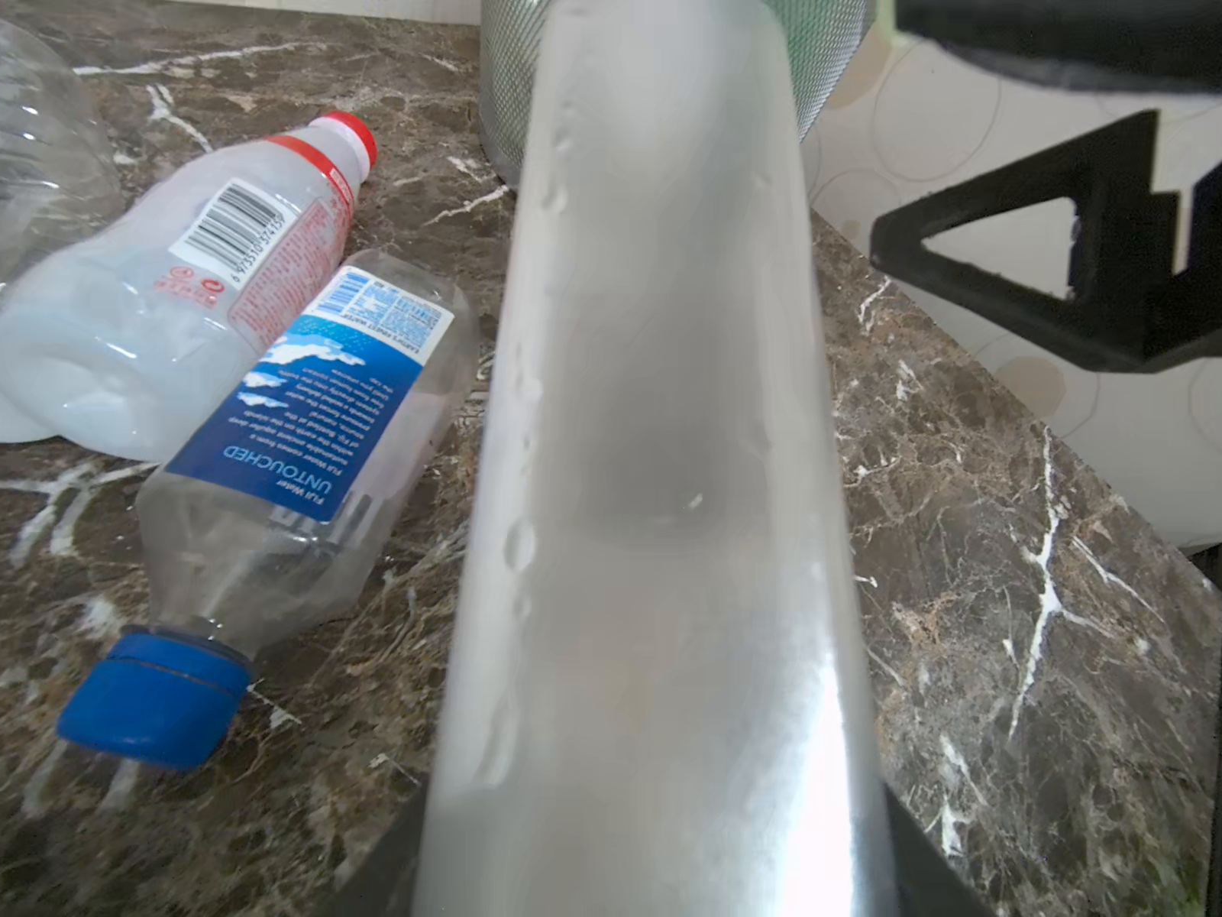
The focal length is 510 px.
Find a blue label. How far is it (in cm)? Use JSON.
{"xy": [284, 444], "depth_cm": 14.2}
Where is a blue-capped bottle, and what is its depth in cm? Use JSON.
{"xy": [269, 510], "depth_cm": 13.2}
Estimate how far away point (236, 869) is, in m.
0.135
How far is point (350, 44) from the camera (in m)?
0.365
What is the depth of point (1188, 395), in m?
0.404
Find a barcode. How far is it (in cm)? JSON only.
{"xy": [350, 284], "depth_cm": 18.1}
